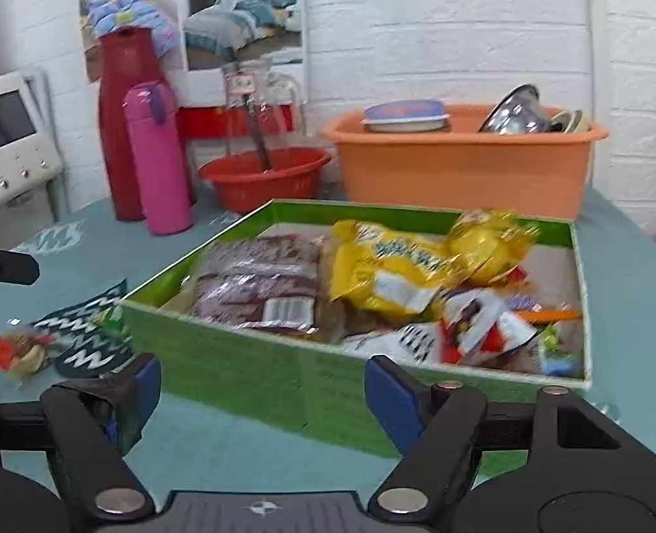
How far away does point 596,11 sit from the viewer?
563 mm

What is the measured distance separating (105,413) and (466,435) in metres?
0.068

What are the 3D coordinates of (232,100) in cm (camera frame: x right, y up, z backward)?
(-13.2, 23.4, -64.0)

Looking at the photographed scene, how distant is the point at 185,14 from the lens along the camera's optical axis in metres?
0.650

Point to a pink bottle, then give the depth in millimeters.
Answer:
[159,157], 561 millimeters

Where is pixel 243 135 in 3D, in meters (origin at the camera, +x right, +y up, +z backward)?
(-0.120, 0.189, -0.671)

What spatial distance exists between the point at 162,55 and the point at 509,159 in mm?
553

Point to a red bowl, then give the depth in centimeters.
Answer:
[262, 180], 59.5 centimeters

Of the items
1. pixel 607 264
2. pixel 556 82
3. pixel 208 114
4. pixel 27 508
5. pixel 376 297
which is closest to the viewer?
pixel 27 508

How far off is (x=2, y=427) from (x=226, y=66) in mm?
651

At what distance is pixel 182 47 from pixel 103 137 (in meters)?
0.190

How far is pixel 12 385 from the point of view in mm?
315

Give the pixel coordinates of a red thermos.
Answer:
[118, 123]

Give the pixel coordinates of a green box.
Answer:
(281, 366)

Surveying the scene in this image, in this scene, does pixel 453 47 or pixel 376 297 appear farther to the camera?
pixel 453 47

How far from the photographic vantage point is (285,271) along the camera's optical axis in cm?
31.0

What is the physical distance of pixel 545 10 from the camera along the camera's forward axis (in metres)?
0.586

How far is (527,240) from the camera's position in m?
0.290

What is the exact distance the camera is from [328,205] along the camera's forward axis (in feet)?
1.412

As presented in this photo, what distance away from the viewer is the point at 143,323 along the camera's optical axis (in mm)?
285

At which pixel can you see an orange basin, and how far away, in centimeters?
(463, 160), 45.3 centimeters

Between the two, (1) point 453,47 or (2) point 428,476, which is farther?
(1) point 453,47
